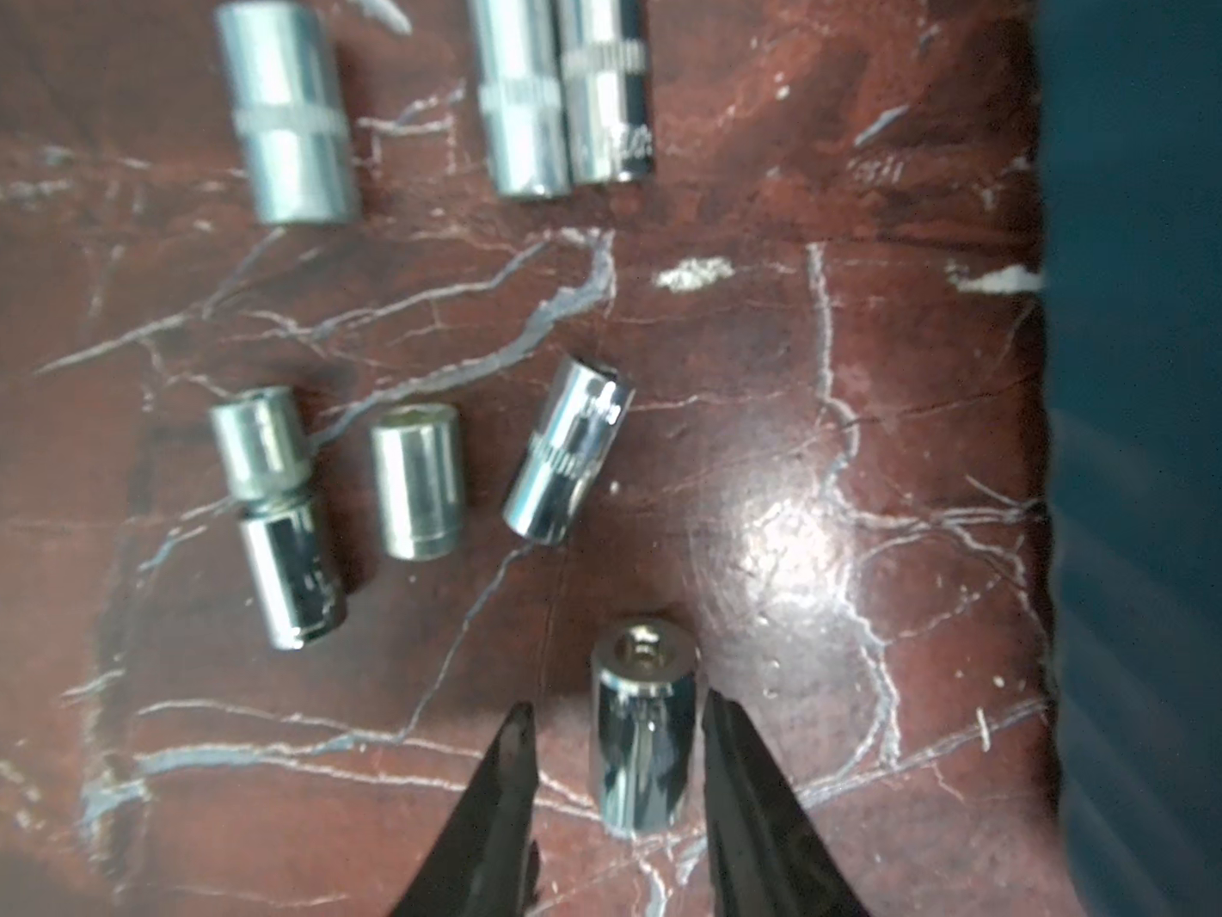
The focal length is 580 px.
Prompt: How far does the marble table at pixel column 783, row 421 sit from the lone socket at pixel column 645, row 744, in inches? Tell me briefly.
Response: Roughly 2.0 inches in a straight line.

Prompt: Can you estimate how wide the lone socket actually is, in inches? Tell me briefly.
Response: The lone socket: about 0.6 inches.

